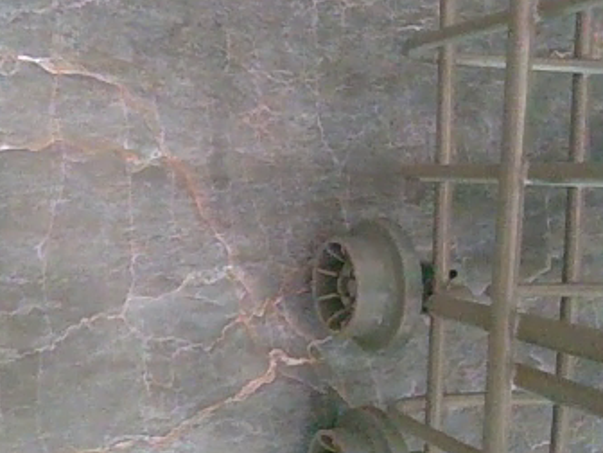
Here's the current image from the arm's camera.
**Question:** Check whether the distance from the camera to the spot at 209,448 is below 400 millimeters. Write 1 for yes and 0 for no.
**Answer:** 1

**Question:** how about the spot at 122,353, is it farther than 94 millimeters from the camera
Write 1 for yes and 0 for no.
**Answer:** 1

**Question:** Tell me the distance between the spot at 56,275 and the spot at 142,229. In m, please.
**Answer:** The distance is about 0.025 meters.

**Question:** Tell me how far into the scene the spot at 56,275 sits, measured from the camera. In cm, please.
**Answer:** The depth is 17.1 centimeters.

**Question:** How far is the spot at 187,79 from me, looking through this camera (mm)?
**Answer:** I'd estimate 184 millimeters.

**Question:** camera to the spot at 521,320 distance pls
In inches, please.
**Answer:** Close to 5.3 inches.

